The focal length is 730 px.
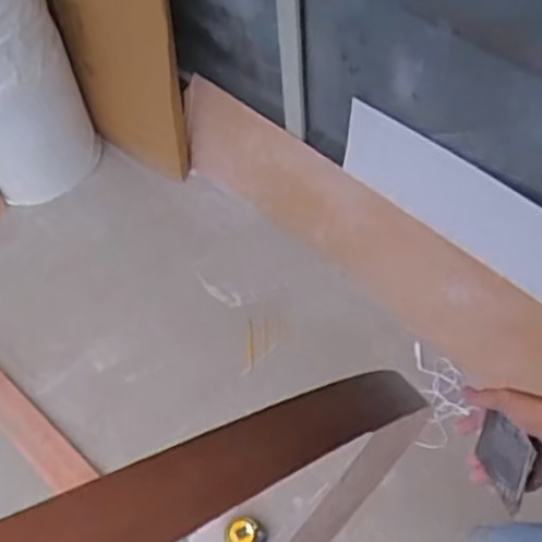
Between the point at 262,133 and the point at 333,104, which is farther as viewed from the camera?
the point at 262,133

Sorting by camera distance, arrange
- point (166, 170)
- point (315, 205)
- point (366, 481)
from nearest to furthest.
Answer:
point (366, 481) → point (315, 205) → point (166, 170)

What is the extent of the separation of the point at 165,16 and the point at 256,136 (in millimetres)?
345

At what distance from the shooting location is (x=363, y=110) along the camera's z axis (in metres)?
1.426

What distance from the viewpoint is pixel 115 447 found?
156.7 cm

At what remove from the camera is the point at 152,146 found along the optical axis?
2.034 meters

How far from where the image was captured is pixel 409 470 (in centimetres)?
153.1

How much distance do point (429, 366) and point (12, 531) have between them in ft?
4.384

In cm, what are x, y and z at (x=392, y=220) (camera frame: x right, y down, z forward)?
(26.1, -10.8, 157.4)

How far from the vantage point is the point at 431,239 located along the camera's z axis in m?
1.524

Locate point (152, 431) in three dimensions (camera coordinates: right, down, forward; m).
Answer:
(-0.260, 0.351, 1.591)

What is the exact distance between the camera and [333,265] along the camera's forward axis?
1743 mm

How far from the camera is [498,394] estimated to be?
0.727 meters

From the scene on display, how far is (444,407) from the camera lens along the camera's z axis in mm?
1533

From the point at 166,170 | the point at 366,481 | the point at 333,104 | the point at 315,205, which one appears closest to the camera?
the point at 366,481

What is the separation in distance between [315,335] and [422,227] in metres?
0.356

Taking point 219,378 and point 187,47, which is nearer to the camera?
point 219,378

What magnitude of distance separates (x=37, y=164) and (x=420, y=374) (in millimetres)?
1096

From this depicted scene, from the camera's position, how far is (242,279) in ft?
5.736

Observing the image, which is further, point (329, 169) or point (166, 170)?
point (166, 170)

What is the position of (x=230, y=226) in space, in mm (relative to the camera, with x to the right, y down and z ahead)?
(-101, -112, 1822)

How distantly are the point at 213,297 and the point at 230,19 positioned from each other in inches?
25.13

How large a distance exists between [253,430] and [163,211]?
152.8 cm
